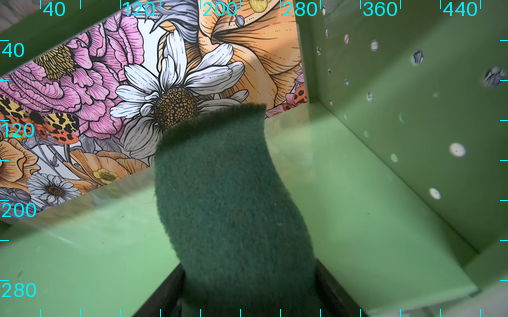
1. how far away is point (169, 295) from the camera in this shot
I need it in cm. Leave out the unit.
7
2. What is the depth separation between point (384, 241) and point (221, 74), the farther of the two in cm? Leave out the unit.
26
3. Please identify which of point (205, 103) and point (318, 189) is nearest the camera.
point (318, 189)
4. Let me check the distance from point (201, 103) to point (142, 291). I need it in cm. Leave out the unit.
34
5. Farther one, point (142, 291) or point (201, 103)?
point (201, 103)
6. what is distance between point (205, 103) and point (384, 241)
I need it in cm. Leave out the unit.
38
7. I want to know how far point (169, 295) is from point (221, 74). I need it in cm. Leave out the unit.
36
